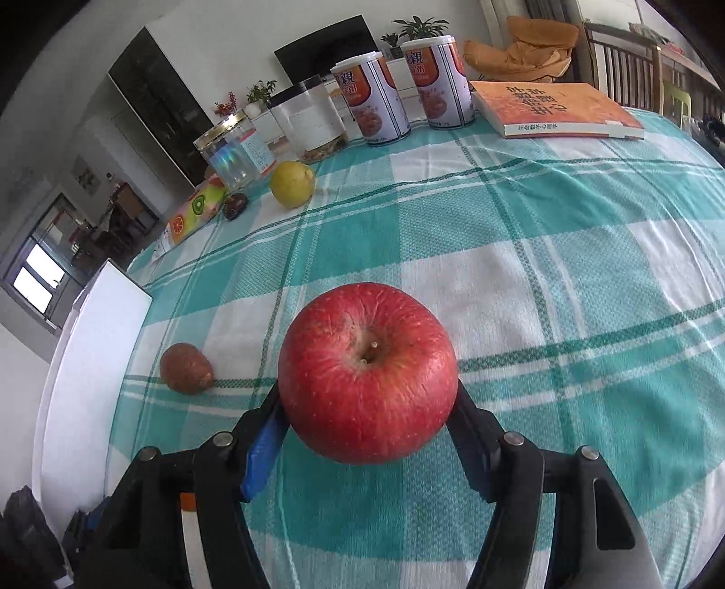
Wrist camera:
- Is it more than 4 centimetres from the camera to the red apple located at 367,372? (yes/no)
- Yes
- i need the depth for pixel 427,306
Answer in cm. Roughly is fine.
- 16 centimetres
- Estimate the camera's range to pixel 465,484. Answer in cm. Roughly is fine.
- 10 centimetres
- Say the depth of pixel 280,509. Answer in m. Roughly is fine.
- 0.12 metres
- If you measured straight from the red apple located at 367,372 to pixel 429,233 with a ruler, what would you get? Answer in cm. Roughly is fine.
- 14 centimetres
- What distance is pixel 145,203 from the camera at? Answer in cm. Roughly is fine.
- 291 centimetres
